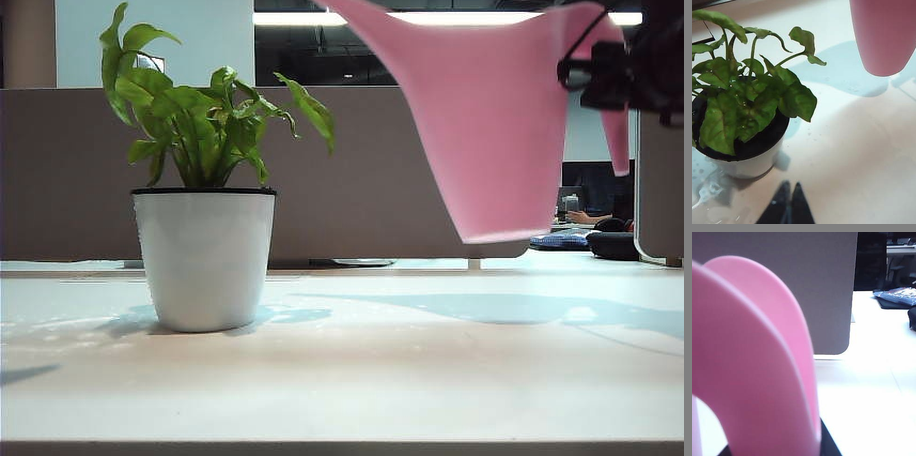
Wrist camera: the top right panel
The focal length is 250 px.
(1) sideways offset the can at column 890, row 10 vs gripper
(in cm) Return JSON. Count right as positive.
Solution: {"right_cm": 11.3}
(2) The plant at column 739, row 100 sideways from the fingers: how far? (in cm) Return JSON. Positive means right.
Solution: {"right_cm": -7.2}
(3) Along the gripper's axis, how far is the plant at column 739, row 100 ahead of the jaws? (in cm) Return JSON.
Solution: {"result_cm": 16.0}
(4) How much reach is still needed along the approach axis to get level with the can at column 890, row 10? (in cm) Return JSON.
Solution: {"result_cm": 31.7}
